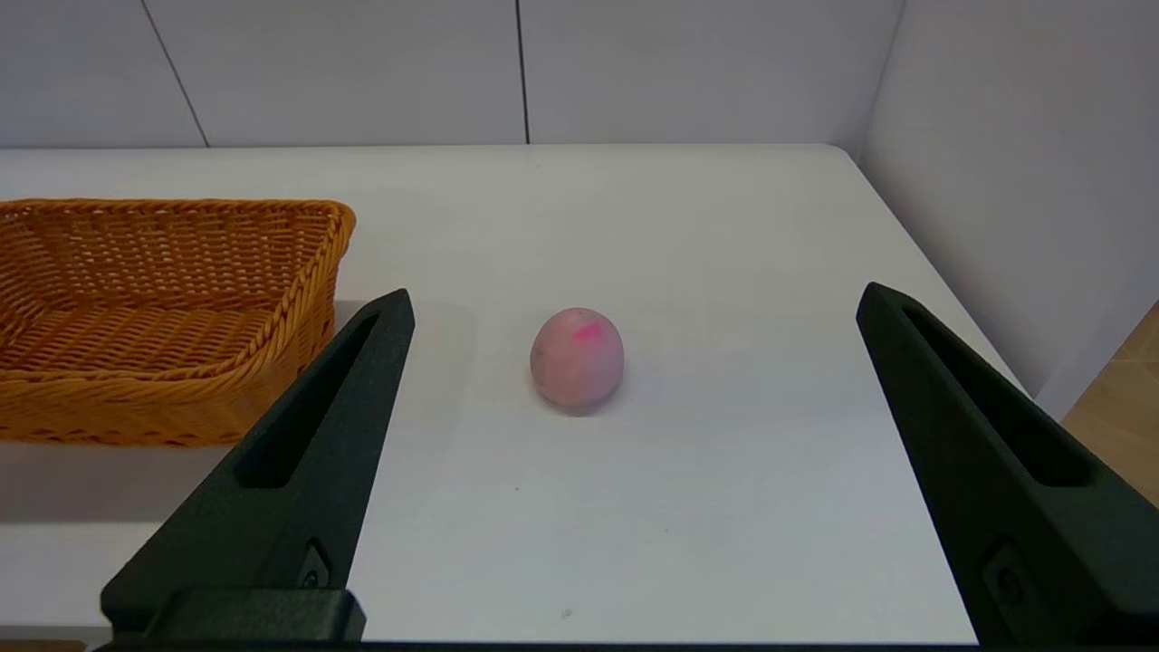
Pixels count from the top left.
1. Estimate the true distance between the peach at column 576, row 359 and the basket at column 162, row 318. I need it in centimeters.
~32.4 cm
2. Could a parallel gripper set to 9.5 cm close around the peach?
yes
3. How do the peach and the basket compare, which is closer to the camera?
the peach
